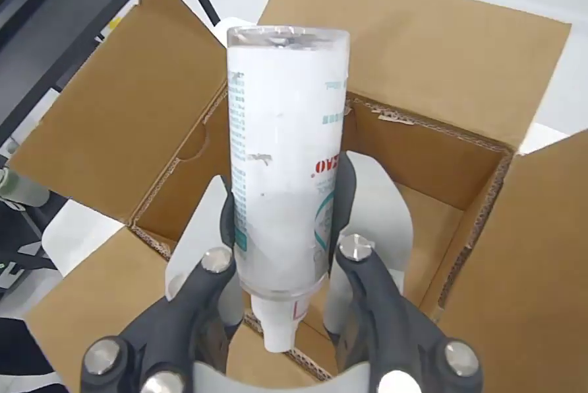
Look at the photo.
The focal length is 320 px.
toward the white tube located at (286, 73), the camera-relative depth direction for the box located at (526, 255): closer
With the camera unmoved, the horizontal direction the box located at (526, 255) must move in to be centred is left.
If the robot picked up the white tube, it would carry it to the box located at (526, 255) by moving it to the right in the frame.
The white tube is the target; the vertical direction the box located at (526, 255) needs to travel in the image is up.
